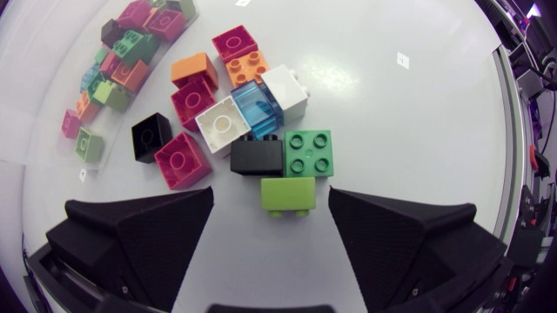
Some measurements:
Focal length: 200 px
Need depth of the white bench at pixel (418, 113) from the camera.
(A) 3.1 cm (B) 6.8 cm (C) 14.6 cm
C
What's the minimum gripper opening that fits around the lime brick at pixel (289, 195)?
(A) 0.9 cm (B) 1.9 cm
B
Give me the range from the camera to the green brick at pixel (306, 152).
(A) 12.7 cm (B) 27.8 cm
A
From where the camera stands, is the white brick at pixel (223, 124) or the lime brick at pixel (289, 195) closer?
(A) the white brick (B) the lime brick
B
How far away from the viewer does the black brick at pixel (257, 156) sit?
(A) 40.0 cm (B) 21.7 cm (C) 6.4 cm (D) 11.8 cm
D
